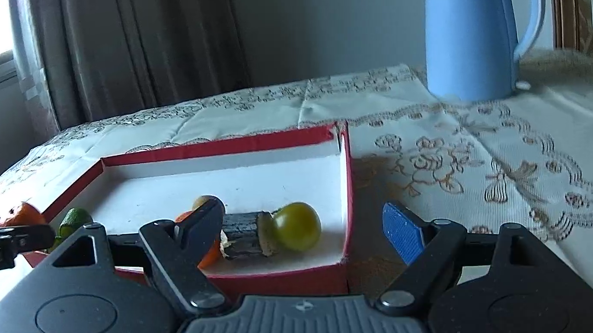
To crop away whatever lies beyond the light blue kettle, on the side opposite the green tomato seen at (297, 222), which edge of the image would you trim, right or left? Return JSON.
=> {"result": "right"}
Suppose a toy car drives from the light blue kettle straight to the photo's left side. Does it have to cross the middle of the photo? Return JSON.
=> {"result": "yes"}
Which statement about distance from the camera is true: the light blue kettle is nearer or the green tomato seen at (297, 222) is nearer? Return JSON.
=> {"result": "the green tomato is nearer"}
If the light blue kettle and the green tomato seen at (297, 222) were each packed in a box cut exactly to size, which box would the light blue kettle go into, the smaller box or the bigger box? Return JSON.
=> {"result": "the bigger box"}
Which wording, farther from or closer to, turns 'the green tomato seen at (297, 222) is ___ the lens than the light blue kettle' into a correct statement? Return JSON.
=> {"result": "closer to"}
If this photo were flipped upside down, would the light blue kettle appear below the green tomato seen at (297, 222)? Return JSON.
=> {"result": "yes"}
